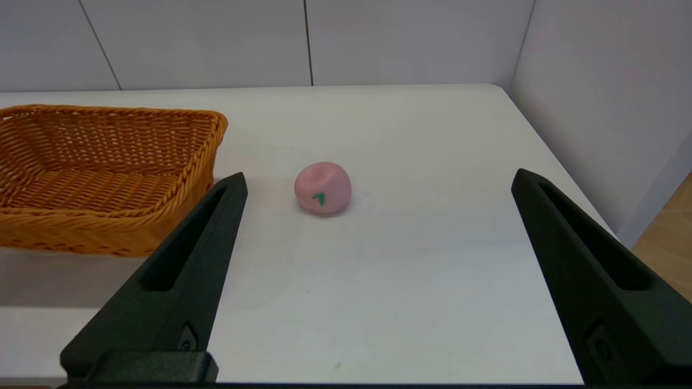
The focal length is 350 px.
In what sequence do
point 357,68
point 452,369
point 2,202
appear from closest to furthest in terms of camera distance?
point 452,369 < point 2,202 < point 357,68

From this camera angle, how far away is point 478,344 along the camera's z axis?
0.825 feet

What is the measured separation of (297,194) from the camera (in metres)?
0.36

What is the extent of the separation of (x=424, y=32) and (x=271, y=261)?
0.47 m

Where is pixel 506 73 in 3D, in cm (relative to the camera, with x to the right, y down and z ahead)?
(29.0, -22.4, 63.0)

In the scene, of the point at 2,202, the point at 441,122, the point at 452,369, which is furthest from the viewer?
the point at 441,122

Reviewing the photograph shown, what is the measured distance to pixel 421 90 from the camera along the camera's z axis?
2.039 feet

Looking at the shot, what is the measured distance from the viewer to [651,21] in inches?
13.68

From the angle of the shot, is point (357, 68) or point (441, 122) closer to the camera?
point (441, 122)

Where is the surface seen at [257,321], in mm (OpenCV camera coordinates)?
(-70, 98, 273)

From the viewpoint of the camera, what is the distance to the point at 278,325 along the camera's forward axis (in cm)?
26.9

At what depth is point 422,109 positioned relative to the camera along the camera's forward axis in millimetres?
558

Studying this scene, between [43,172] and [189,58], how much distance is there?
1.012ft

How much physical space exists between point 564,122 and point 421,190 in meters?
0.26

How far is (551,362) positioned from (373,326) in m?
0.12

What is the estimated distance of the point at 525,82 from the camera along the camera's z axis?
59.2 cm

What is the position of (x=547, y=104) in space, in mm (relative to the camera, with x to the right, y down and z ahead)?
(305, -141, 526)

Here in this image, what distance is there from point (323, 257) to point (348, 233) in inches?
1.52

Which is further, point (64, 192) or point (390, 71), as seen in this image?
point (390, 71)

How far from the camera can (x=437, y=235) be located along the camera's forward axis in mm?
339

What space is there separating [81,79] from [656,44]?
2.855 ft

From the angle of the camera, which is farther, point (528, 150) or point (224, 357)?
point (528, 150)

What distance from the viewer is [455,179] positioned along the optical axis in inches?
16.19
